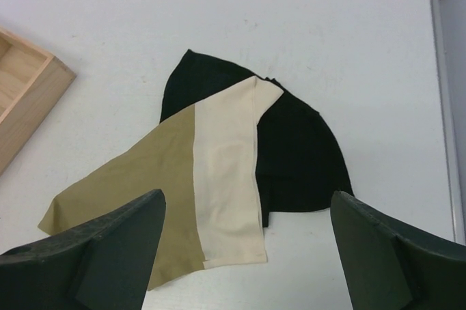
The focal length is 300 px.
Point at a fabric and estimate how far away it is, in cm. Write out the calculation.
Pixel: (192, 159)
Edge pixels: (145, 137), (233, 263)
Apparent span = √((233 - 145)² + (263 - 137)²) = 154 px
Physical span ≈ 19.0 cm
Distance = focal length · physical span / apparent span = 300 · 19.0 / 154 = 37.0 cm
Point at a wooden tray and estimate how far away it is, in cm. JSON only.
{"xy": [5, 72], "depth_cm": 42.4}
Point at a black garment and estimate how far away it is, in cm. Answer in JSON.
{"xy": [300, 168], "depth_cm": 35.1}
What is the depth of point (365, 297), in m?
0.105
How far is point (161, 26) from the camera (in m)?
0.439
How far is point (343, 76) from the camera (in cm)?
41.3
